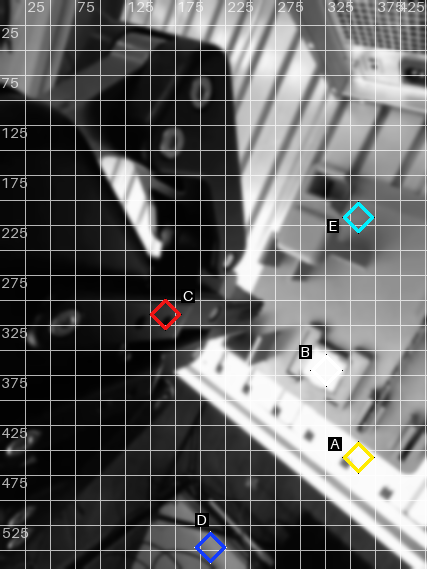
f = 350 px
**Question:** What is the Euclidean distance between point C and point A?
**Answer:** About 315 mm

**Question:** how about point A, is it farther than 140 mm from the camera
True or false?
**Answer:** True

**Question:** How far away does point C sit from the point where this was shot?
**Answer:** About 95 mm

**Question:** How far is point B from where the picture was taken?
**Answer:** About 325 mm

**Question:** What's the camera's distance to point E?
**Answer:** About 326 mm

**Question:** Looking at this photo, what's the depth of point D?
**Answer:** About 1258 mm

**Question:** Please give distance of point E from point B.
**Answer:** About 145 mm

